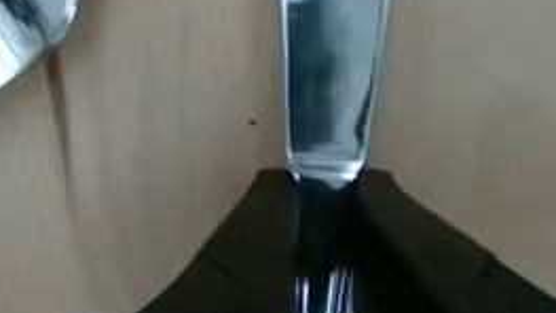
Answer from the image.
The spot at pixel x=371, y=89 is how far from the camera, in centimetres? Just the number.
Answer: 9.9
Depth reading at the spot at pixel x=204, y=58, in centimetres? Just the number.
Answer: 10.2
the depth at the spot at pixel x=474, y=132, in centimetres? Just the number.
Answer: 10.8
Depth reading at the spot at pixel x=155, y=24, in centimetres? Just the number.
Answer: 10.1
The spot at pixel x=233, y=17 is how far from the camera, in centimetres? Just the number.
Answer: 10.2
Q: distance between the spot at pixel x=472, y=231 and the spot at pixel x=144, y=263, in centimetres? Just the number.
Answer: 5.2
Where along the depth axis is the spot at pixel x=472, y=231, counting from the camera, in centimetres? Just the number.
Answer: 11.1
